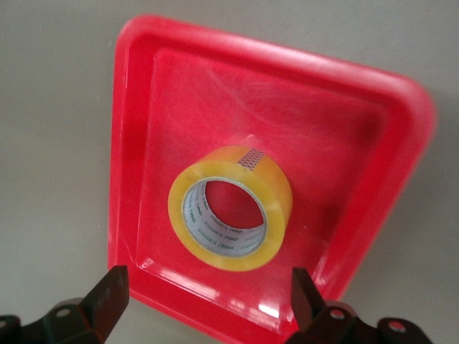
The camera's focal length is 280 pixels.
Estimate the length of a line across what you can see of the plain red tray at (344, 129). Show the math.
Real size ≈ 26.5 cm
Edges: (111, 160), (381, 225)
Size in pixels = √((381 − 111)² + (225 − 160)²) = 278 px
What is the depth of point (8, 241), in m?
0.476
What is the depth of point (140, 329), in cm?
43.8
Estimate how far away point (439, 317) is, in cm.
26.8
